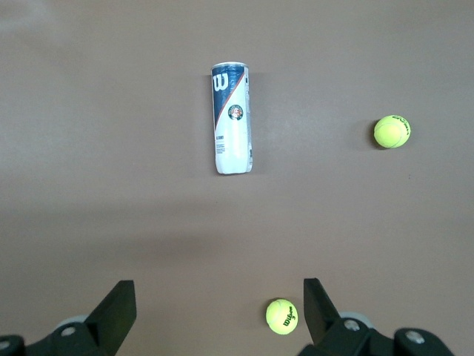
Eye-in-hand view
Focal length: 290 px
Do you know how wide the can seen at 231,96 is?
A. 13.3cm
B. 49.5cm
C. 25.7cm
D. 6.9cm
D
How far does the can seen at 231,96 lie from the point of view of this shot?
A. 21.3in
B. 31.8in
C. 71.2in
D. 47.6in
A
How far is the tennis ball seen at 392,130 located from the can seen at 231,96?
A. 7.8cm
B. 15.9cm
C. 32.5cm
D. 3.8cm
C
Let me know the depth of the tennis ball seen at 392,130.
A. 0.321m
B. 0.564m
B
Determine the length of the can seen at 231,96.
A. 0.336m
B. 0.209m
B
